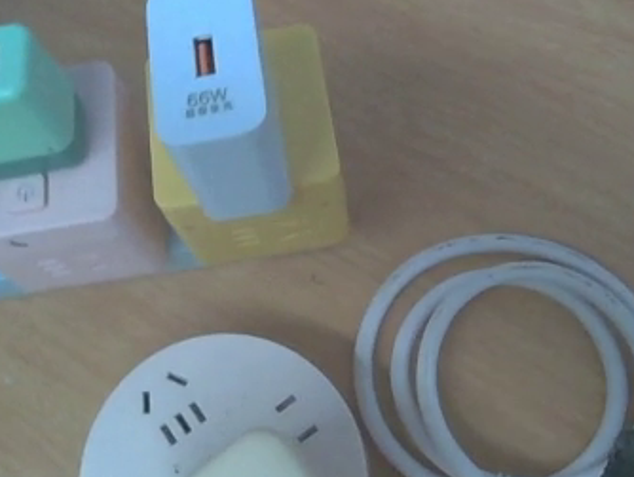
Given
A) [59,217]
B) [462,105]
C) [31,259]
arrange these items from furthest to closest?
[462,105] > [31,259] > [59,217]

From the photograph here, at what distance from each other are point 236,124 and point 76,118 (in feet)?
0.257

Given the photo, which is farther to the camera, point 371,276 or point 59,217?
point 371,276

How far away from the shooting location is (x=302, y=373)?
26.5 cm

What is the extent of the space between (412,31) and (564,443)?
186mm

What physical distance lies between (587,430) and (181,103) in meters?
0.192

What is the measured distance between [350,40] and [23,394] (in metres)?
0.210

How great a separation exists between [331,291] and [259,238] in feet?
0.176

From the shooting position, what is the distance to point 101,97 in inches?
9.53

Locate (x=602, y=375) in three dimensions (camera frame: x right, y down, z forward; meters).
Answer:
(0.105, 0.050, 0.284)

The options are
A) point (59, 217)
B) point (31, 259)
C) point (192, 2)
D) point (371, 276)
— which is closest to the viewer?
point (192, 2)

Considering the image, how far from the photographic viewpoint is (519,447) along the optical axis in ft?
0.914

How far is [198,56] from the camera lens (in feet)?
0.612

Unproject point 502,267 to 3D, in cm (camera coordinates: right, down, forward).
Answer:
(7.1, 1.1, 29.3)

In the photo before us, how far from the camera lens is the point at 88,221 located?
0.229 meters

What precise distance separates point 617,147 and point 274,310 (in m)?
0.157

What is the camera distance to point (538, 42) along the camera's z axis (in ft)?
1.096

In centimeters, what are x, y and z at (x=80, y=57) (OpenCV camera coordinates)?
(-11.5, -8.8, 35.3)

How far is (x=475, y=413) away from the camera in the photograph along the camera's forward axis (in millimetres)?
284

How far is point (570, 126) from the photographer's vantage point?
1.048 feet

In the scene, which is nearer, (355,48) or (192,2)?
(192,2)

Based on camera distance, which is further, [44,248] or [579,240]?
[579,240]

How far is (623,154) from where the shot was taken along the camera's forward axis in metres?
0.313
